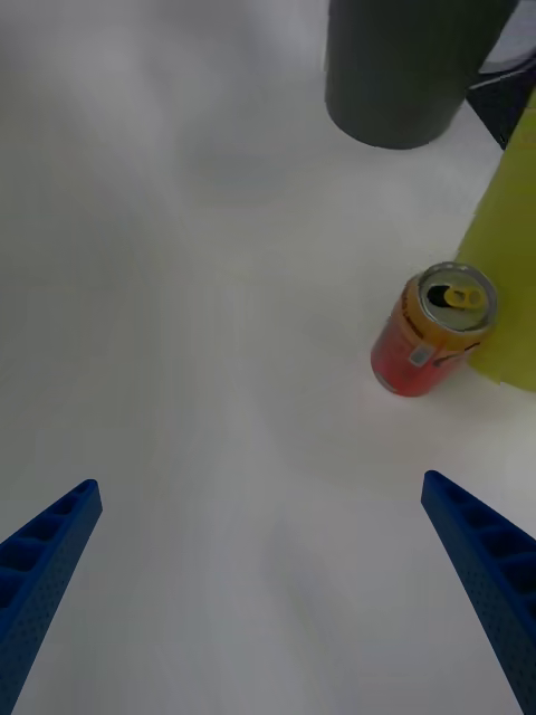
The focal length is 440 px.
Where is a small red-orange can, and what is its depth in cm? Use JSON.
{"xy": [430, 332], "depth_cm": 28.4}
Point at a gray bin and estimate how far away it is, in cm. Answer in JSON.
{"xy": [409, 67], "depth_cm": 41.6}
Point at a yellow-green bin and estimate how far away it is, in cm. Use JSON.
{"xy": [507, 269], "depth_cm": 29.9}
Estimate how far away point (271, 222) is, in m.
0.457
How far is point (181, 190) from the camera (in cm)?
46.9
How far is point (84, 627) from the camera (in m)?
0.299
